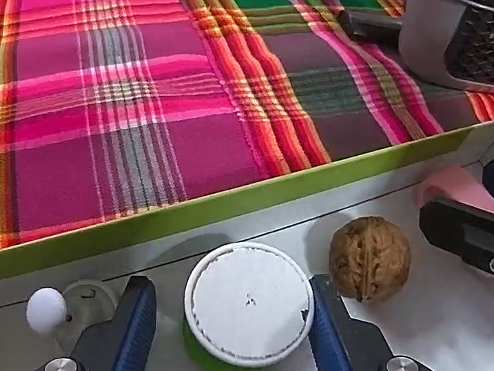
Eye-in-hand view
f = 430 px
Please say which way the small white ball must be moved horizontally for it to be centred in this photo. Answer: Right
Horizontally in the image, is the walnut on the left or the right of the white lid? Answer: Right
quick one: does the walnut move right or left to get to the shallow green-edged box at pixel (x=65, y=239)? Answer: Left
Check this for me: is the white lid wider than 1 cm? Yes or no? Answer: Yes
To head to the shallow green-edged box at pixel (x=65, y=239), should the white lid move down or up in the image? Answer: Up
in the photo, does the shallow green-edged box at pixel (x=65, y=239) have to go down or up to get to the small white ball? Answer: Down
